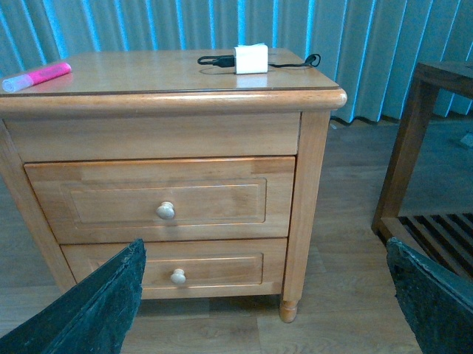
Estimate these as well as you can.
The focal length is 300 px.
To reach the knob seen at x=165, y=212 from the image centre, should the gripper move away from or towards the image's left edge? towards
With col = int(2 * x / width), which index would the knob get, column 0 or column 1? column 0
